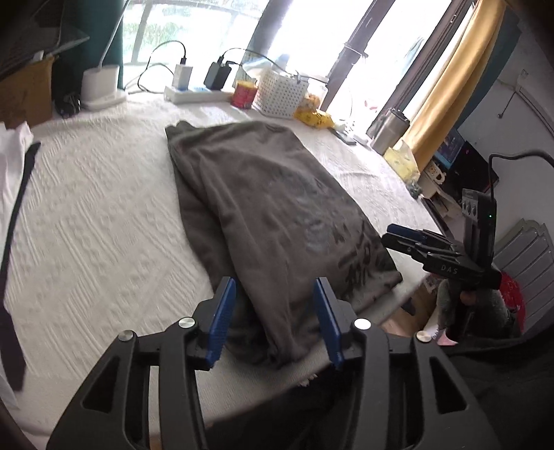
How far into the scene is the dark grey-brown printed shirt at pixel (277,215), counting from the camera? I need it in cm.

22.4 cm

Where along the depth axis is the spot at (288,189), counting from the camera? I need it in cm.

26.3 cm

please estimate depth for the spot at (116,92)
I need it in cm.

29.0 cm

In terms of distance from the camera, does the spot at (249,248) exceed the spot at (399,261)?

no

Can you measure the spot at (116,92) to the dark grey-brown printed shirt at pixel (277,215)? I need it in cm.

45.0 cm

